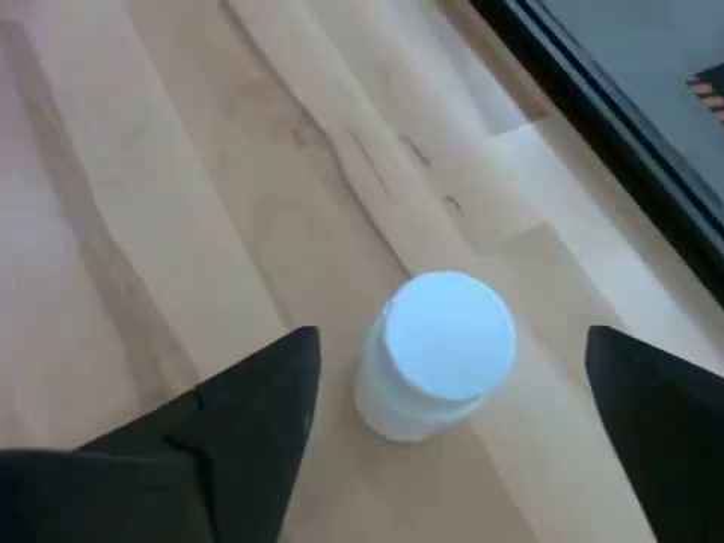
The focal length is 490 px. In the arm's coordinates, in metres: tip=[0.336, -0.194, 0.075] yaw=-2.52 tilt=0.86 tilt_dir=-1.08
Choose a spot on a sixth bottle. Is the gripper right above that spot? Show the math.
Sixth bottle: at (438, 346)
Going straight down, the gripper lands at: (450, 376)
Offset right in the picture ≈ -0.003 m
Offset up in the picture ≈ 0.007 m
Picture right, in the arm's axes = (cos(yaw), sin(yaw)) = (cos(-2.52), sin(-2.52)) = (-0.813, -0.582)
Picture up, in the arm's axes = (-sin(yaw), cos(yaw)) = (0.582, -0.813)
Move = offset right · picture right + offset up · picture up = -0.003 · (-0.813, -0.582) + 0.007 · (0.582, -0.813) = (0.007, -0.004) m
New position = tip + move = (0.336, -0.194) + (0.007, -0.004) = (0.343, -0.198) m
Length of the move = √(0.007² + (-0.004)²) = 0.008 m
Lined up (within 0.02 m)? 0.008 < 0.02, so yes
